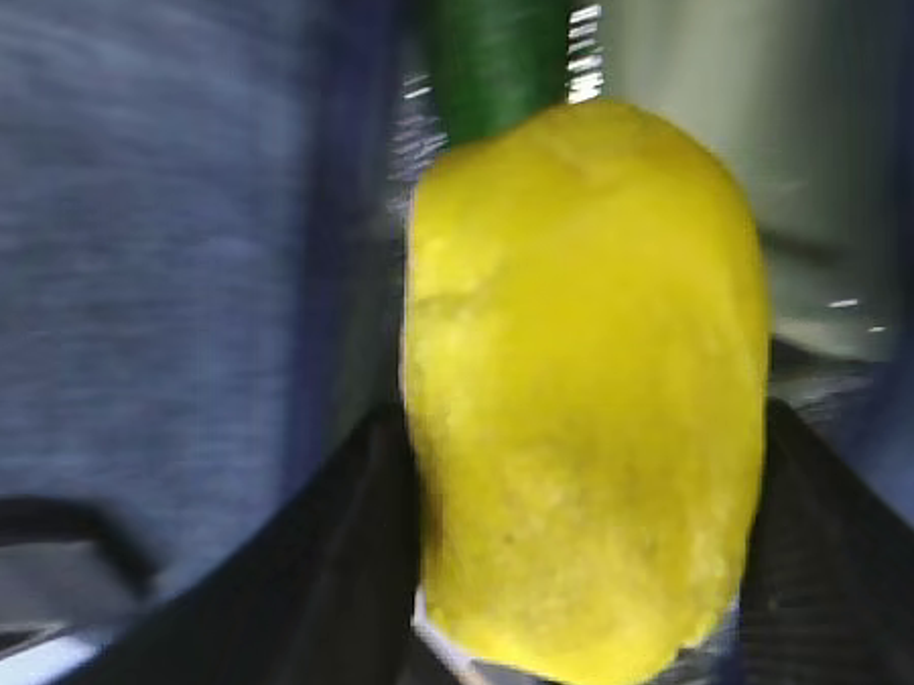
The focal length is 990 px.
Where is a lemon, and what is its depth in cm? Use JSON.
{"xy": [585, 389], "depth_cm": 9.5}
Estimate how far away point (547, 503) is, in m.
0.097
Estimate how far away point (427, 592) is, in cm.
10.9
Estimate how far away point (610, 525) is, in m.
0.097
